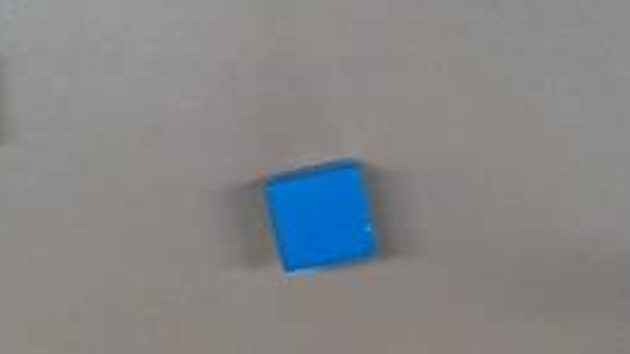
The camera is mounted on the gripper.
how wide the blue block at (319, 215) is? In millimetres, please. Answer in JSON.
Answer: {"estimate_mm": 50}
